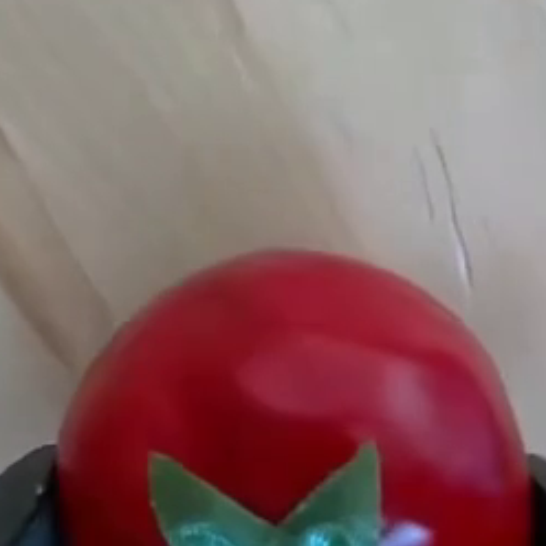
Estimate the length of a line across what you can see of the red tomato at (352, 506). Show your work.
Actual size ≈ 5.6 cm
Edges: (64, 506), (529, 506)
Size in pixels = 529 - 64 = 465 px
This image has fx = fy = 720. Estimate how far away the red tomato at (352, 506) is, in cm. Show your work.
Distance = focal length · actual size / size in pixels = 720 · 5.6 / 465 = 8.7 cm
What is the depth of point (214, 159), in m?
0.127
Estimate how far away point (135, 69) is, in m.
0.124
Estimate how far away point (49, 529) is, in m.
0.077
